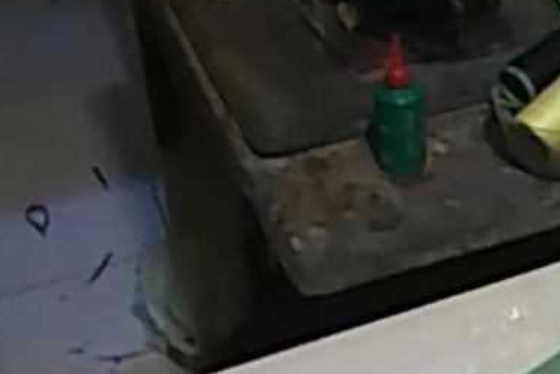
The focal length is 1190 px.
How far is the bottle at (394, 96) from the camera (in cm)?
99.5
